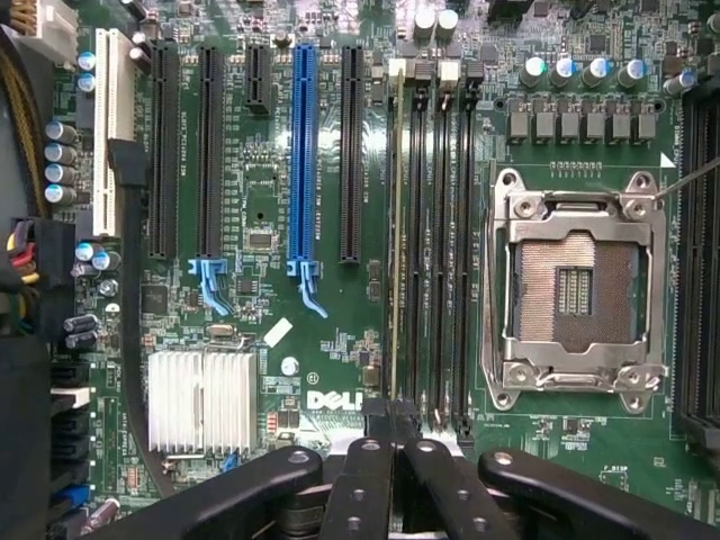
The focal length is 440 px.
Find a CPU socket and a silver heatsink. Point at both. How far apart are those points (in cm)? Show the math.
CPU socket: at (574, 287), depth ≈ 18.8 cm
Silver heatsink: at (200, 393), depth ≈ 18.9 cm
Offset across the image ≈ 16.6 cm
Depth offset = 18.9 - 18.8 = 0.1 cm
Straight-line distance = √(offset across the image² + depth offset²) = √(16.6² + 0.1²) = 16.6 cm
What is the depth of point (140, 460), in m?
0.199
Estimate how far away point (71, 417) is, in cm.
19.3
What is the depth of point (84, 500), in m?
0.198
